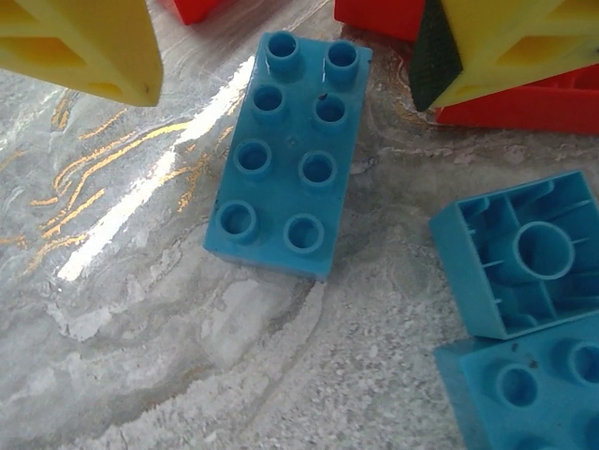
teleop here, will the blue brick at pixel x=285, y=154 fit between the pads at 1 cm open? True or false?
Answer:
False.
